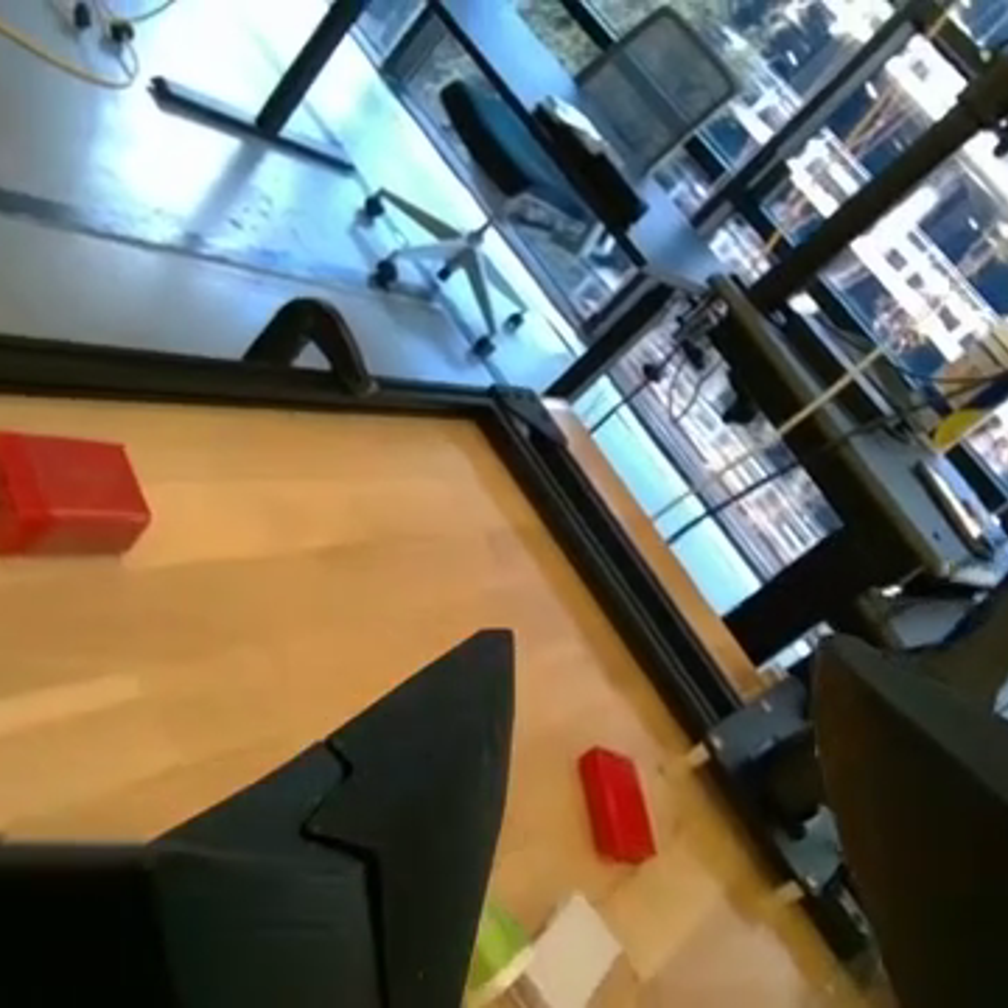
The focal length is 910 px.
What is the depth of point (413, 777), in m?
0.068
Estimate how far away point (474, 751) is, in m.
0.082
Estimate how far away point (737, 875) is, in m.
0.584
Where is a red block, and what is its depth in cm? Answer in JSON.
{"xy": [54, 485], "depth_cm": 36.4}
